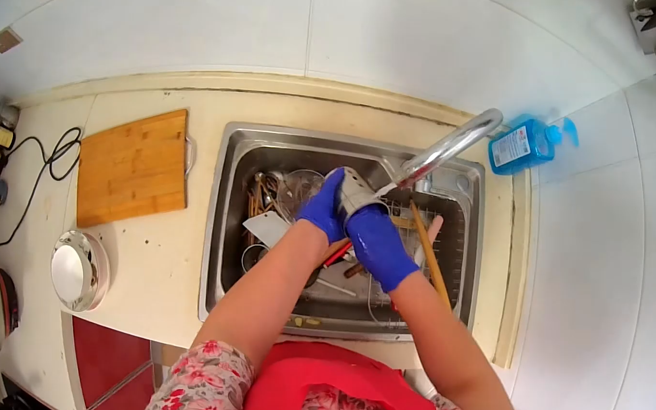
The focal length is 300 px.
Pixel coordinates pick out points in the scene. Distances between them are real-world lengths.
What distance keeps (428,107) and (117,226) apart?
761 mm

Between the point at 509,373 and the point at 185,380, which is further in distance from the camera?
the point at 509,373

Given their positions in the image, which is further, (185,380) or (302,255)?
(302,255)

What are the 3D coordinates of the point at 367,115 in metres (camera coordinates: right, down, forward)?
(0.088, -0.207, 0.662)

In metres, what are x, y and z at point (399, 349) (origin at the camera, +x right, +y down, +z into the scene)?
(0.150, 0.304, 0.562)

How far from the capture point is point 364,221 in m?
0.433

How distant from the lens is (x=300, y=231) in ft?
1.389

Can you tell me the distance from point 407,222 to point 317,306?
0.324 metres

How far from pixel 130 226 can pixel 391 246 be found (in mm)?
556

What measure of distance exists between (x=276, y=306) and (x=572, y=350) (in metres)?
0.559

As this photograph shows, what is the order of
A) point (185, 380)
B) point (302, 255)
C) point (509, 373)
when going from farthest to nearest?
point (509, 373), point (302, 255), point (185, 380)

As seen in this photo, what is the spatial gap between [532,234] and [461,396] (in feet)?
1.557

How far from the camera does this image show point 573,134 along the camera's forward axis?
42.4cm

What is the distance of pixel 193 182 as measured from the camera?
0.592 m

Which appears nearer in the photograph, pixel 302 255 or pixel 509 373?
pixel 302 255

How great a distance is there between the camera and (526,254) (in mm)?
585

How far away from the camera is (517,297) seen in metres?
0.579

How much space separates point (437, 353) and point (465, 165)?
1.570 feet

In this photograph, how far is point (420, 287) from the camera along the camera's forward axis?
381mm

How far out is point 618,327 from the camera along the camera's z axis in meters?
0.288

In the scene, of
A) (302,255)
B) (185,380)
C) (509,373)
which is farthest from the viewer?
(509,373)

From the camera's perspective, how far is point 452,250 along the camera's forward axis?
2.186ft

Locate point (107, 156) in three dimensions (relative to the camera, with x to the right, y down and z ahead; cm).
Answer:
(-53.4, -13.2, 56.6)
